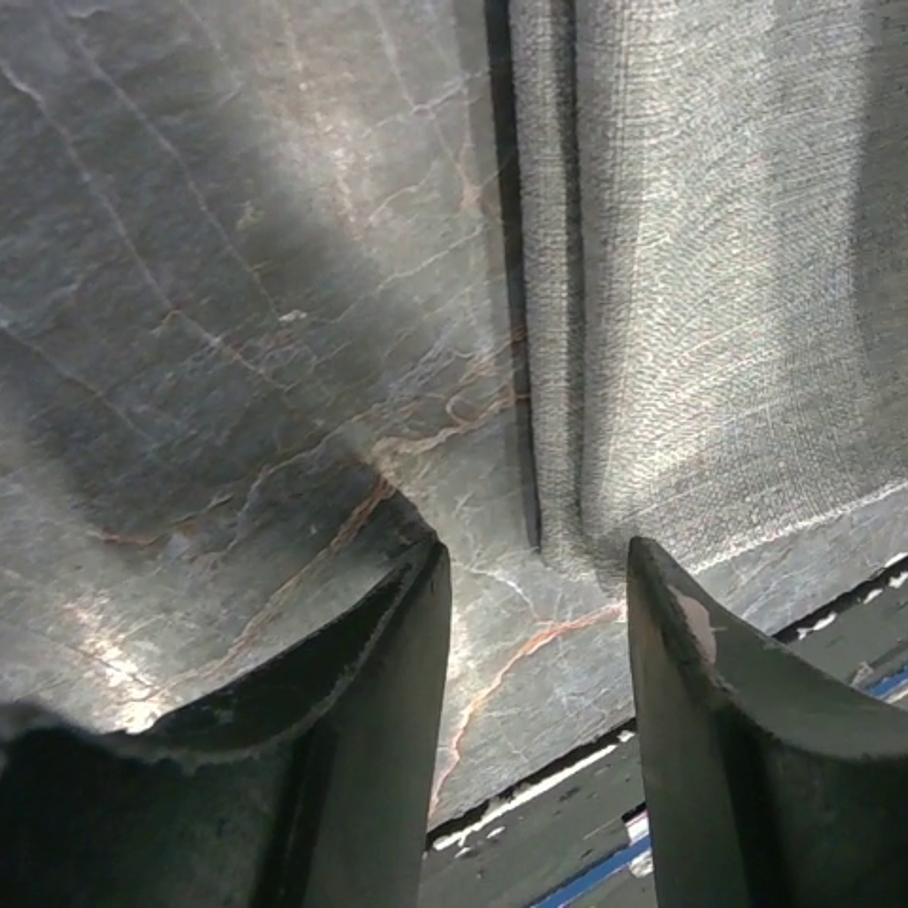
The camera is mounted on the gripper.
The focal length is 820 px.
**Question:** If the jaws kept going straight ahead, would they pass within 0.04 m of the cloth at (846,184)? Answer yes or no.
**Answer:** no

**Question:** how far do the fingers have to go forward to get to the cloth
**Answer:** 0.06 m

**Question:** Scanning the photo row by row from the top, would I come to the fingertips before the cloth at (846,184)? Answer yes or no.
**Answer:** no

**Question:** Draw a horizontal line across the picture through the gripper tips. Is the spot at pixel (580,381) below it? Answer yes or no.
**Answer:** no

